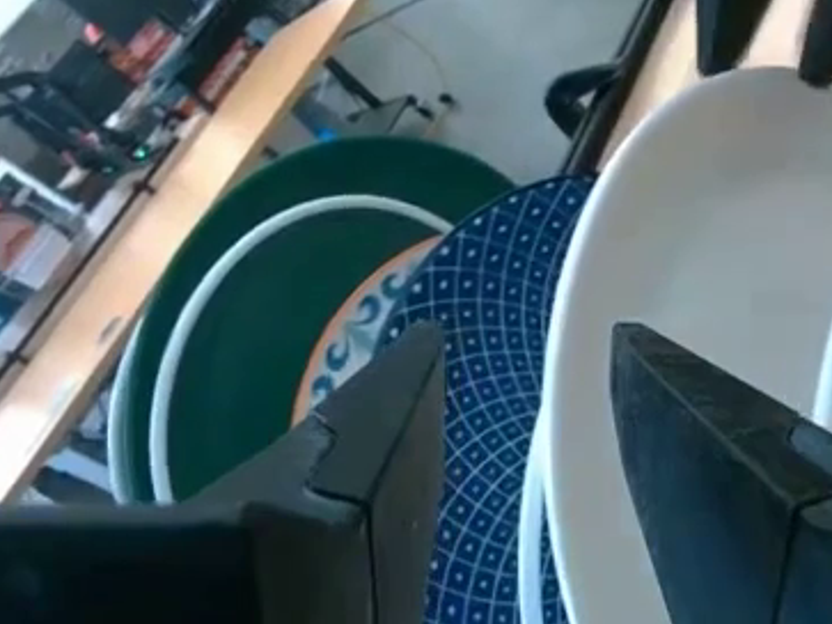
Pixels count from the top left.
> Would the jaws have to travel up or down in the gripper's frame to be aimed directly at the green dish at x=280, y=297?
To aim directly at the green dish at x=280, y=297, the end effector must shift, in its own frame, down.
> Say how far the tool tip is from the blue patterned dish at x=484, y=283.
approx 14.6 centimetres
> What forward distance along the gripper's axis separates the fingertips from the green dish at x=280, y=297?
17.1 centimetres from the fingertips.
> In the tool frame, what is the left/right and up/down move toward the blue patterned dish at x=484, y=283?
Move the gripper 0.3 centimetres left and 5.2 centimetres down.
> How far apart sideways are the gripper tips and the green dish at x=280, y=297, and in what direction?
Estimate: 8.3 centimetres left.
